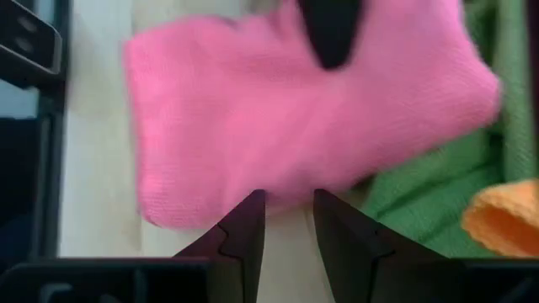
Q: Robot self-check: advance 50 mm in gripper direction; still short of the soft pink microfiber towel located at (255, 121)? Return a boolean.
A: False
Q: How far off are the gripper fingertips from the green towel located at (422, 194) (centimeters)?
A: 5.4 cm from the fingertips.
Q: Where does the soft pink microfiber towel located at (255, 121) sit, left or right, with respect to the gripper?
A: Easy: left.
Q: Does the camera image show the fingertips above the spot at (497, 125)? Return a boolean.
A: False.
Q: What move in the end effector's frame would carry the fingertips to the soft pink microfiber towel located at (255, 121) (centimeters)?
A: Move 1.6 cm to the left, 2.3 cm up and 3.5 cm forward.
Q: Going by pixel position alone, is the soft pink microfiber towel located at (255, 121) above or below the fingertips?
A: The soft pink microfiber towel located at (255, 121) appears above the fingertips in the frame.
